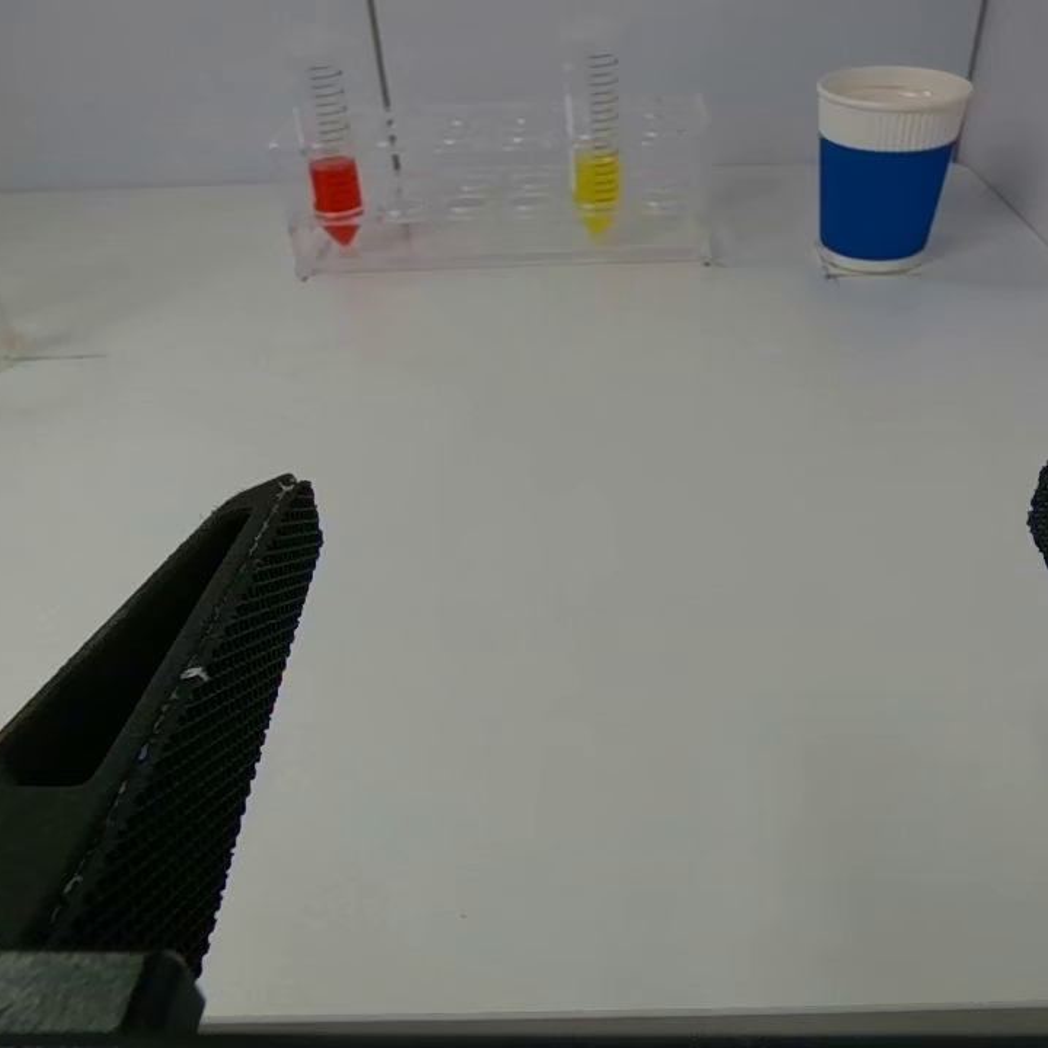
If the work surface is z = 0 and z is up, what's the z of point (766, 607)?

0.0 in

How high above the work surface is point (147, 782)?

6.0 in

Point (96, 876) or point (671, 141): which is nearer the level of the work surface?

point (671, 141)

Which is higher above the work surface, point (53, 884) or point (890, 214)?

point (53, 884)

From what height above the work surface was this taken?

8.5 in

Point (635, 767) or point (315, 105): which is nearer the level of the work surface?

point (635, 767)

